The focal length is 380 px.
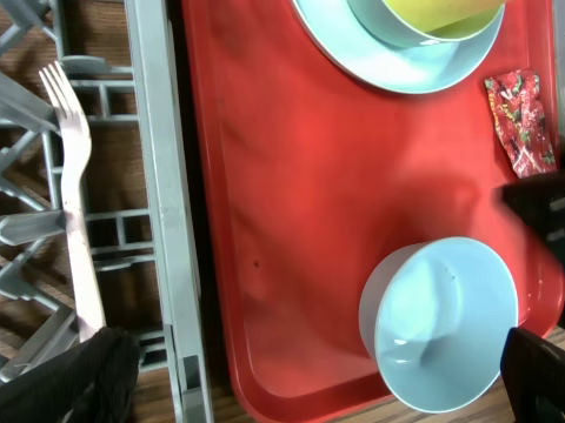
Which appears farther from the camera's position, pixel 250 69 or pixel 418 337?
pixel 418 337

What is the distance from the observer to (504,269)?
26.3 cm

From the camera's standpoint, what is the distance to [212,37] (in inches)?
9.43

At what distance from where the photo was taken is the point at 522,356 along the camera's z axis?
8.1 centimetres

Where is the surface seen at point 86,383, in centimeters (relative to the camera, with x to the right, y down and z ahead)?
(-3.9, 3.5, 8.1)

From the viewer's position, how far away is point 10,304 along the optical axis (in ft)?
0.725

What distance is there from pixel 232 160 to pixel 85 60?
92mm

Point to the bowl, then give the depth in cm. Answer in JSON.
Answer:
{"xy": [443, 323], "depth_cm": 29.3}

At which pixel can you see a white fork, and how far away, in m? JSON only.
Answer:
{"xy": [72, 176], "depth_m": 0.193}

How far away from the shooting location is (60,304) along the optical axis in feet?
0.708

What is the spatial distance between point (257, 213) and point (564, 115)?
0.290 m

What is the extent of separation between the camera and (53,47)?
222mm

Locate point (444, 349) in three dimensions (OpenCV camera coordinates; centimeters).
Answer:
(12.6, 10.8, 28.5)

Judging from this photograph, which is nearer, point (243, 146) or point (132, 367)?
point (132, 367)

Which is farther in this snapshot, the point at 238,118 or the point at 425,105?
the point at 425,105

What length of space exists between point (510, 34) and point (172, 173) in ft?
1.031

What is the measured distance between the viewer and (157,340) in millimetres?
231

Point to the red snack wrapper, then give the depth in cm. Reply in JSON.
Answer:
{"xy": [522, 121], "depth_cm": 30.3}

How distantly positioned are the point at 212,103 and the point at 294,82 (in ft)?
0.188

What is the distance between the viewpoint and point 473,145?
0.979 ft

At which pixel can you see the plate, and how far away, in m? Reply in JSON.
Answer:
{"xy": [400, 59], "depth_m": 0.271}
